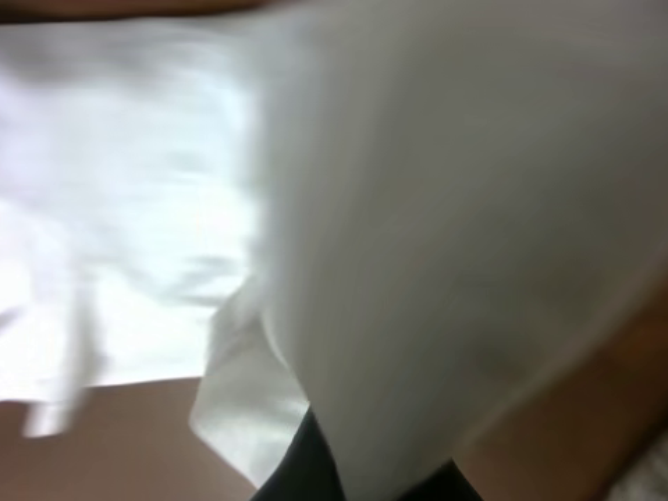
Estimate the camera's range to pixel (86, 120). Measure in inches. approx. 8.6in
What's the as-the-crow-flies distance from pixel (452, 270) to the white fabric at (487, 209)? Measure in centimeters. approx. 3.1cm
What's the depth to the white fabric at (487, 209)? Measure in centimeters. approx. 19.5cm
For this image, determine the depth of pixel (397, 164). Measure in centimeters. approx. 19.4cm
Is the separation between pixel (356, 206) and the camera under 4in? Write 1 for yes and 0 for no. 0
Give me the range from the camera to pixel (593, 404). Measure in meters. approx. 0.218m
